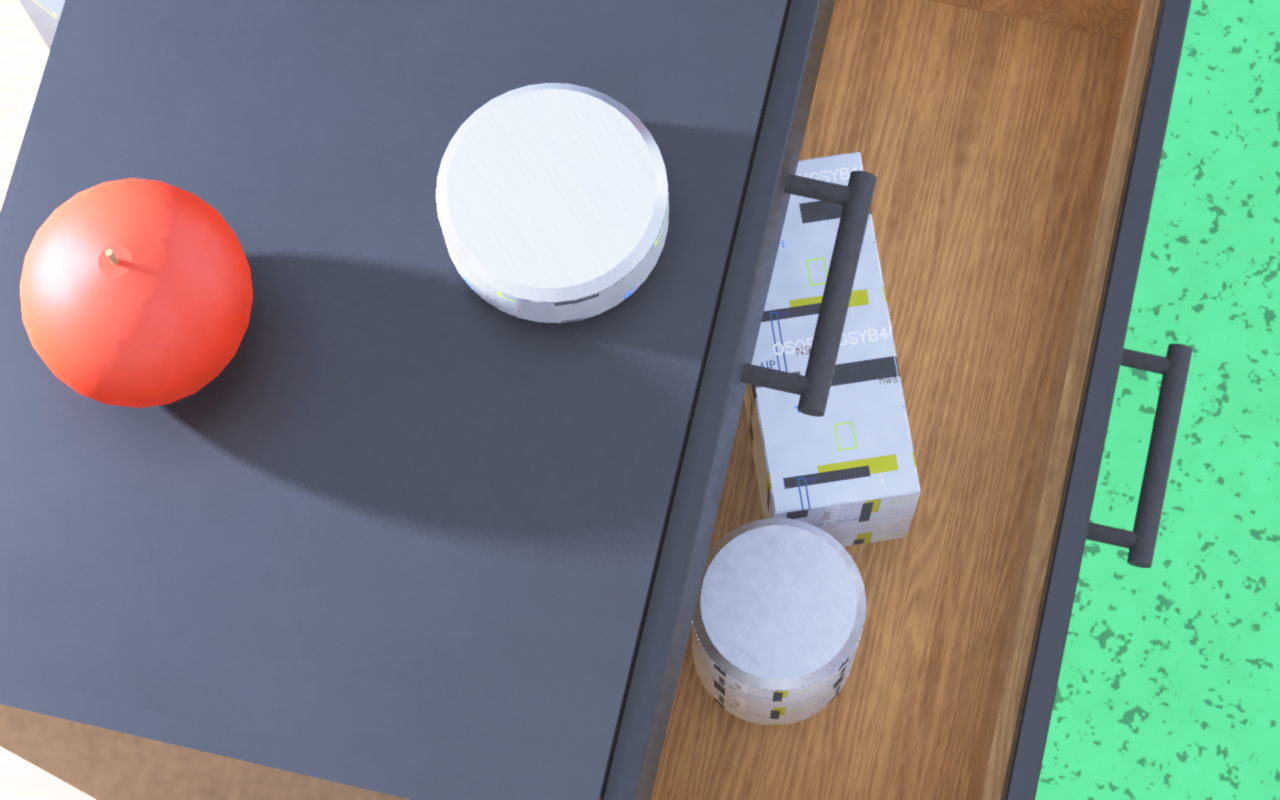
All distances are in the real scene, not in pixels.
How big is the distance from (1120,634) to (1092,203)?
899mm

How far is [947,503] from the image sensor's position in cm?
128.2

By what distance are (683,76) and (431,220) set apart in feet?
0.365

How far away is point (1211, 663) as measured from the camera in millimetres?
2107

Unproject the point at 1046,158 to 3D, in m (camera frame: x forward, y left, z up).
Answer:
(1.325, -0.195, 0.116)

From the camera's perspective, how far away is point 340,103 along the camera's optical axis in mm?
1055

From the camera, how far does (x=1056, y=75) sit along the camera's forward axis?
1336 millimetres

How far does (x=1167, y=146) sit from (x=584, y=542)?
1.312 m

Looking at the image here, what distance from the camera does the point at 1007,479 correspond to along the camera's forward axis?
1.285 meters

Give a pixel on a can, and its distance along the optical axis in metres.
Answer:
[553, 202], 1.006 metres

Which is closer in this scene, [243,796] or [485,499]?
[485,499]

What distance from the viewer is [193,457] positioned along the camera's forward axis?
102.0cm

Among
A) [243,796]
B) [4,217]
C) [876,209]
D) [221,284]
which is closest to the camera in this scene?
[221,284]

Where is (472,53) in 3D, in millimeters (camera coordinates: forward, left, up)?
(1059, 64, 133)

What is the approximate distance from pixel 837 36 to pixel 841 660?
0.342 metres

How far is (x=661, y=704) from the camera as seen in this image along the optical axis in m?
1.036

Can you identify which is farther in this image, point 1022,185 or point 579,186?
point 1022,185

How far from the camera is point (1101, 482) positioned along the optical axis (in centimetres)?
214.6
